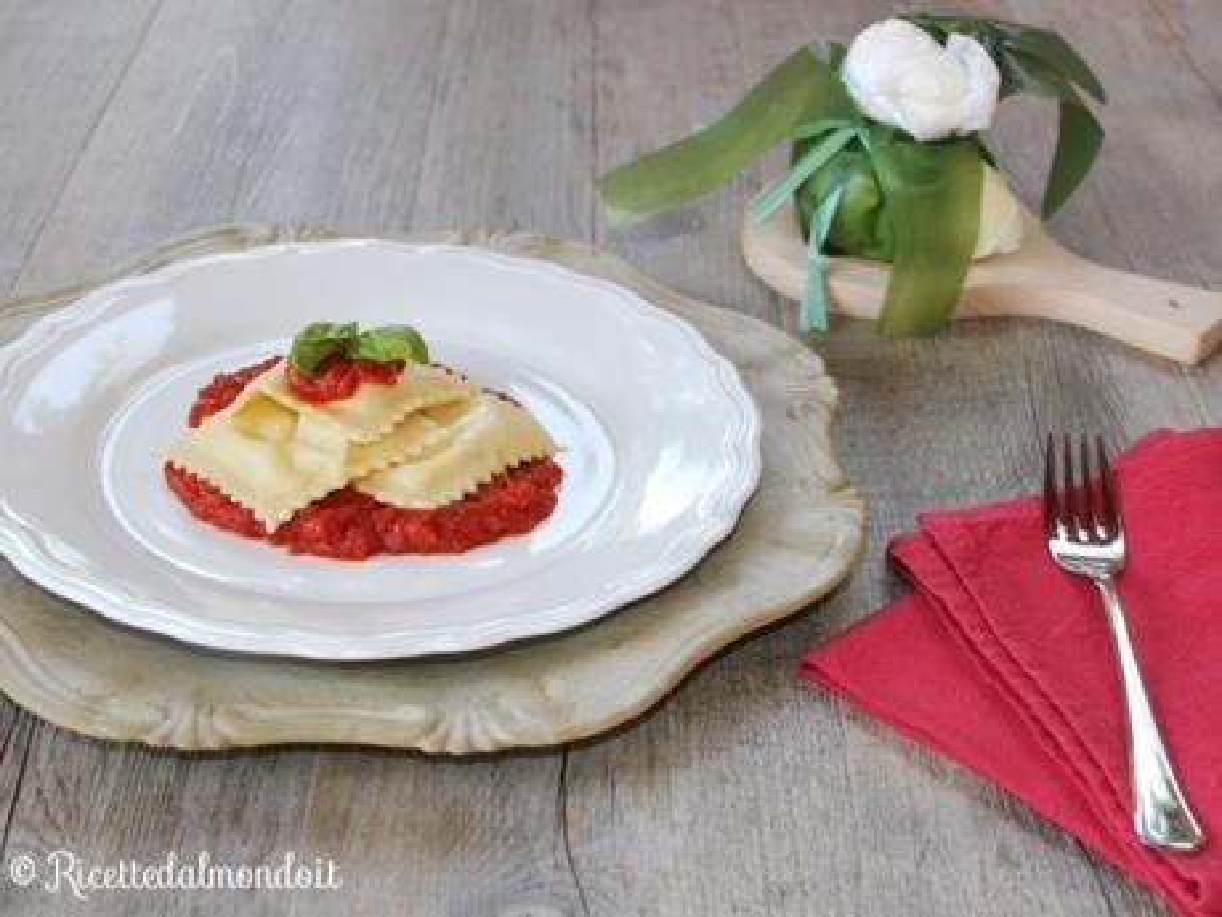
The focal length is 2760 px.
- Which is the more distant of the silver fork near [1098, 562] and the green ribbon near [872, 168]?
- The green ribbon
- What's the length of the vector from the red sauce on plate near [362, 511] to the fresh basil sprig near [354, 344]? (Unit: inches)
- 3 in
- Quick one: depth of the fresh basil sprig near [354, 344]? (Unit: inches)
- 42 in
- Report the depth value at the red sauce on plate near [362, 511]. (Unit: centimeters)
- 104 cm
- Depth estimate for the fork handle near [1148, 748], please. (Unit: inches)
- 37 in
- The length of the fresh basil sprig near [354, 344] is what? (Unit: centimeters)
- 5 cm
